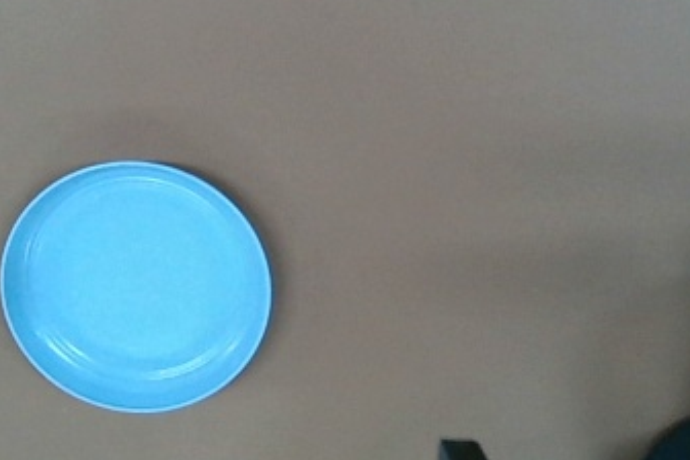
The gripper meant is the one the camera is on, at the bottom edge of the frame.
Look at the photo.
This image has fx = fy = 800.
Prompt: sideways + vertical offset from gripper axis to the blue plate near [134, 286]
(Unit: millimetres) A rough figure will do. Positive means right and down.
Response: -83, 79

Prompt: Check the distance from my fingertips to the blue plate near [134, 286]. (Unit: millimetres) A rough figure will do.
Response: 446

